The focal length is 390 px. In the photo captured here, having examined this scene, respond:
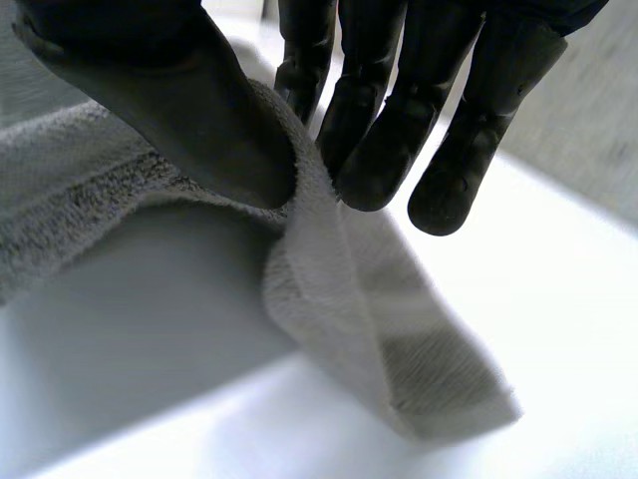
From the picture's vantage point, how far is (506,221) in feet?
1.413

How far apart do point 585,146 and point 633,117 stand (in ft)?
0.188

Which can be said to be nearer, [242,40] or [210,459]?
[210,459]

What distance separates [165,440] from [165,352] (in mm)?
46

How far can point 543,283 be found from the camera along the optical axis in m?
0.348

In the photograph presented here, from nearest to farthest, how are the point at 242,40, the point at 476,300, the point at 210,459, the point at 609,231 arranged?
the point at 210,459
the point at 476,300
the point at 609,231
the point at 242,40

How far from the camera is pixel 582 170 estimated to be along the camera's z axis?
52.2 centimetres

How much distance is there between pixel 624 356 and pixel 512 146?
1.212 feet

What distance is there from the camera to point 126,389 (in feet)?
0.642

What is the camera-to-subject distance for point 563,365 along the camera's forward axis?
10.79 inches

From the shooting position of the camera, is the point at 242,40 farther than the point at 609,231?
Yes

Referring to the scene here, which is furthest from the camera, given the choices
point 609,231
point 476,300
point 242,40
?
point 242,40

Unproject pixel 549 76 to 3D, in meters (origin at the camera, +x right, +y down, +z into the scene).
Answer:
(0.315, -0.215, 0.523)

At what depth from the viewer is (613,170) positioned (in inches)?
19.55

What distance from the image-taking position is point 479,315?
295 mm

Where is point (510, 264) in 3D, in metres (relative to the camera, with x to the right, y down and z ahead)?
(0.180, 0.026, 0.360)

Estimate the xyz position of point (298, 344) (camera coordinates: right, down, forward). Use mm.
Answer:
(-10, 64, 234)

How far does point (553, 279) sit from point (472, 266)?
0.086 m

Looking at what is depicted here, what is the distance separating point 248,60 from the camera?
2.191 ft

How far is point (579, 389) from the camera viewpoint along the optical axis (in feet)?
0.852

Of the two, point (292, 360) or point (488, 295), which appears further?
point (488, 295)

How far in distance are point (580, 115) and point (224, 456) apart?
57.1 cm

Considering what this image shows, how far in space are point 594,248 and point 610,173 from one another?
0.139m
